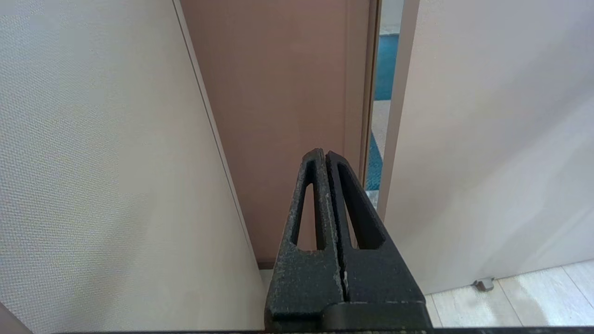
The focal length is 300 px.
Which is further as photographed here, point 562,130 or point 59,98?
point 562,130

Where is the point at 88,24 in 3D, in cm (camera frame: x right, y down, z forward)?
(-22.3, -15.7, 31.9)

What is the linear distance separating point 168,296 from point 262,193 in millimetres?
572

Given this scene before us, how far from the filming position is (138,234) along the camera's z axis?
0.369m

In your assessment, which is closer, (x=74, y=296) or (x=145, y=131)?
(x=74, y=296)

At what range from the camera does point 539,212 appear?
2.364 ft

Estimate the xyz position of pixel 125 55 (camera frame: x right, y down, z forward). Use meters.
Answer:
(-0.219, -0.147, 0.381)

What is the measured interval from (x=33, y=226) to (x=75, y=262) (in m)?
0.053

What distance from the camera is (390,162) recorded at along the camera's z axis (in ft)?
2.087

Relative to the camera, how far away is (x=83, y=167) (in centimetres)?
29.1

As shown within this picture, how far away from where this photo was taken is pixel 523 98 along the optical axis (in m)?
0.550

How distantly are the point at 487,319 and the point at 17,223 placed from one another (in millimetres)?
966

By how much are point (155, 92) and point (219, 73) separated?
30.6cm

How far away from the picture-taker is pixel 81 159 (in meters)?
0.289

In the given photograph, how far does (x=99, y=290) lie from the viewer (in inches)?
11.45

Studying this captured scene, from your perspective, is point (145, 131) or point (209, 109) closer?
point (145, 131)

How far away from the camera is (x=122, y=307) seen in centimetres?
32.2

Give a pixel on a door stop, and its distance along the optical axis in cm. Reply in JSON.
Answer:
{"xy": [482, 283], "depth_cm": 83.3}
